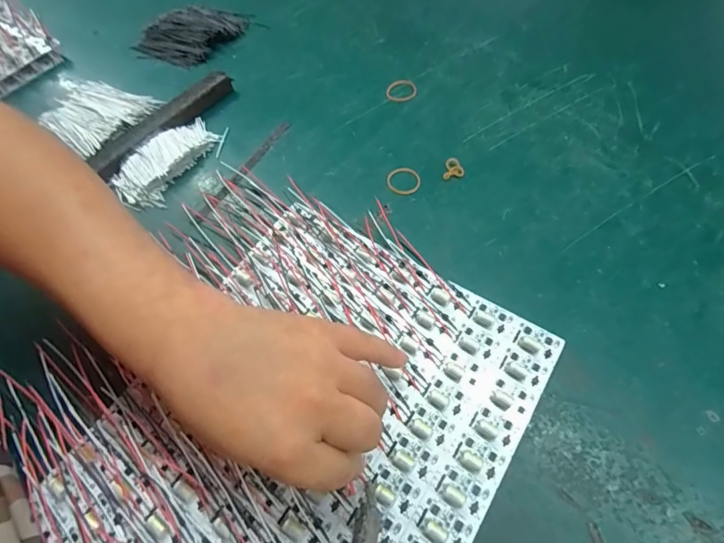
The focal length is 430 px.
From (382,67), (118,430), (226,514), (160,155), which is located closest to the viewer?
(226,514)

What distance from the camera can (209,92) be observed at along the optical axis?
44.8 cm

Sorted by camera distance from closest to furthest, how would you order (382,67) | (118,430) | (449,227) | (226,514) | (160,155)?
(226,514) < (118,430) < (449,227) < (160,155) < (382,67)

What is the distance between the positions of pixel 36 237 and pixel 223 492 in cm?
18.3

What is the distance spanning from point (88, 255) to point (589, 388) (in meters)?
0.313

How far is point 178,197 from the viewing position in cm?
39.9

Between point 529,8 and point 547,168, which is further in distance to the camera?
point 529,8

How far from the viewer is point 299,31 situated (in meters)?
0.519

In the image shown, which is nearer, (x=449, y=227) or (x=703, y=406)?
(x=703, y=406)

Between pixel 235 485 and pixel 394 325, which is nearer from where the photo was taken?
pixel 235 485

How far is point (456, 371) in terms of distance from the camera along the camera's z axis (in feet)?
0.980

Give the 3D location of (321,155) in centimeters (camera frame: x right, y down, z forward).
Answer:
(-3.9, -11.0, 40.9)

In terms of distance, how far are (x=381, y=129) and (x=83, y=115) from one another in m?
0.307

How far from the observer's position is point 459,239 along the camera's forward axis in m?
0.353

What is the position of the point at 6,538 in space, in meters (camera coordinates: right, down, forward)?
(-0.178, 0.134, 0.216)

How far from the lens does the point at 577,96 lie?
42.9cm

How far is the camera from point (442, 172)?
389 millimetres

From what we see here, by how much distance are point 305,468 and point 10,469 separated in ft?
0.656

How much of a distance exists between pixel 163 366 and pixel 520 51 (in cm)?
47.1

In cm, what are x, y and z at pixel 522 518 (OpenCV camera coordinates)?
(9.5, 14.6, 25.4)

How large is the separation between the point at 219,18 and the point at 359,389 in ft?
1.632

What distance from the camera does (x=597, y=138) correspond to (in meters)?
0.397

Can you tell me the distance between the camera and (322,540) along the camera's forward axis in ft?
0.834
